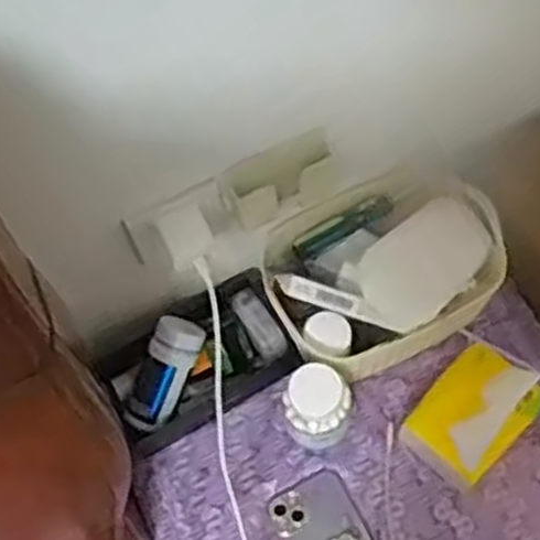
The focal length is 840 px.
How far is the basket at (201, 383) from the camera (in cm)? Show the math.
Opposite edges: (124, 422), (285, 330)
Real span ≈ 19.3 cm
Span in pixels = √((285 - 124)² + (422 - 330)²) = 185 px
Distance = focal length · real span / span in pixels = 840 · 19.3 / 185 = 87.6 cm
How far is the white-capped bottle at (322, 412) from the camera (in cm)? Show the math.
Opposite edges: (317, 362), (317, 450)
Real span ≈ 8.5 cm
Span in pixels = 450 - 362 = 88 px
Distance = focal length · real span / span in pixels = 840 · 8.5 / 88 = 81.1 cm
